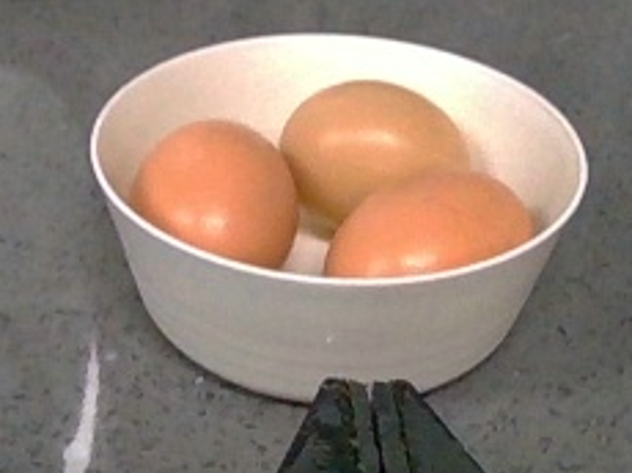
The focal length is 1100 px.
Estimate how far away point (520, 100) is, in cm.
28.8
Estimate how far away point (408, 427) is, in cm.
9.1
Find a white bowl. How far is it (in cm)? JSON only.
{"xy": [278, 331], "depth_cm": 23.0}
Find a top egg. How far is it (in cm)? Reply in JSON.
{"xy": [355, 138], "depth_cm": 28.2}
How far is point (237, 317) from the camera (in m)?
0.232
